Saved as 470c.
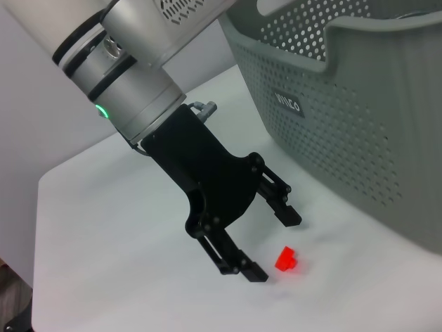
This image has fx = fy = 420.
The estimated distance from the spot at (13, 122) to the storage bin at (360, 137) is 24 in.
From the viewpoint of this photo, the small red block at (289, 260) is 14 in away.
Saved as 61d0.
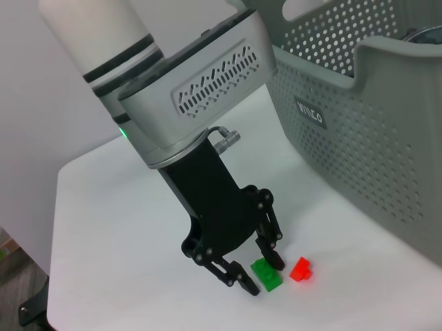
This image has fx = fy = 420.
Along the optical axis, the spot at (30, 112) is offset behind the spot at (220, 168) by 16 in.
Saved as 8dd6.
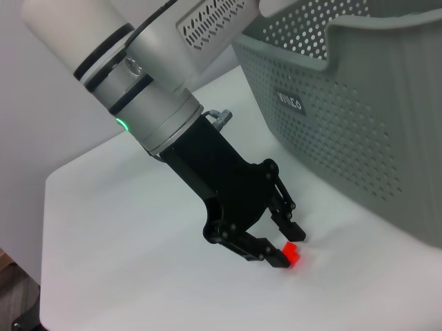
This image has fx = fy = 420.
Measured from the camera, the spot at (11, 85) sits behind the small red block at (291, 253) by 13 in.
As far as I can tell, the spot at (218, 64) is 32 in from the camera.
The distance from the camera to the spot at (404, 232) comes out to 14 in.
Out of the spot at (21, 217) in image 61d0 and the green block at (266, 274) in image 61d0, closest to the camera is the green block at (266, 274) in image 61d0.
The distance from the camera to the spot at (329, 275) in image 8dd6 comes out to 14 in.
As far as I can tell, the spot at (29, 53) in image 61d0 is 27 in from the camera.
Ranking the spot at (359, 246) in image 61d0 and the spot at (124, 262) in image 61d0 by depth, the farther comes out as the spot at (124, 262) in image 61d0.
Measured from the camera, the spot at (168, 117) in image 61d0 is 11 in away.
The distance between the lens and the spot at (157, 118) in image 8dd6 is 11 in.
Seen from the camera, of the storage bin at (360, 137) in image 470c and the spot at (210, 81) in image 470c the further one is the spot at (210, 81) in image 470c.
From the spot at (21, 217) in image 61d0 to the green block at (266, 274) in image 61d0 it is 24 in.
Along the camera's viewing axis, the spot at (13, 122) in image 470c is 29 in out.
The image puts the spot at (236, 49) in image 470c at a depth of 18 in.
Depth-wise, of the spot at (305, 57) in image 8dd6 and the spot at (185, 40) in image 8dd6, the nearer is the spot at (185, 40) in image 8dd6.
